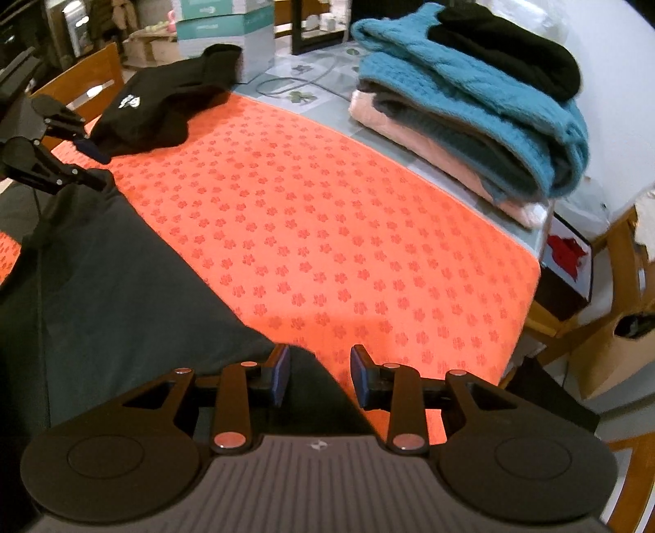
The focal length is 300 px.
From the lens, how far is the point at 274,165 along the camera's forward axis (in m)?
0.36

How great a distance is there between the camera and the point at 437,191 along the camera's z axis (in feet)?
1.14

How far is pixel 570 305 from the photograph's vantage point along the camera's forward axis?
59.2 cm

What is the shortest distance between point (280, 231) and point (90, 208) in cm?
25.2

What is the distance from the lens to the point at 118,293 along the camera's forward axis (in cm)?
24.7

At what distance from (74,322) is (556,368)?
1.07 metres

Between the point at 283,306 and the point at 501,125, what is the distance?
28.0cm

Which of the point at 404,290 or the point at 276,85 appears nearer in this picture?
the point at 404,290

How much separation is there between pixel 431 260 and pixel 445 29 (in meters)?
0.29

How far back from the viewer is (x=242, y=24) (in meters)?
0.39

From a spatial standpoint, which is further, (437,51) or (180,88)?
(180,88)

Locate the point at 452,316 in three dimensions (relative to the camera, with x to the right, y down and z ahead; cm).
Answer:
(12.4, 3.6, 26.4)

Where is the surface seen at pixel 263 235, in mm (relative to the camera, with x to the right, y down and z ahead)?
(-56, -42, 301)

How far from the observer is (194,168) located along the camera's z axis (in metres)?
0.35

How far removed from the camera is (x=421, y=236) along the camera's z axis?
1.018 ft

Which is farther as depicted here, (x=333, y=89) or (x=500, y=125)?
(x=333, y=89)

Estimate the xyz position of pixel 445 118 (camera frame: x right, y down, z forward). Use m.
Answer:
(0.144, -0.182, 0.293)

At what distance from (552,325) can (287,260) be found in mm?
763

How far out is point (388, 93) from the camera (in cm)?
31.5

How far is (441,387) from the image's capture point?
8.4 cm

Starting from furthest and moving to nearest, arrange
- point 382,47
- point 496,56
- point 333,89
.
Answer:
1. point 333,89
2. point 382,47
3. point 496,56

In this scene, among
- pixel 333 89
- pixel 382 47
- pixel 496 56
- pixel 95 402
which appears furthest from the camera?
pixel 333 89

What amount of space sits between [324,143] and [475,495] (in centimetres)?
41.3
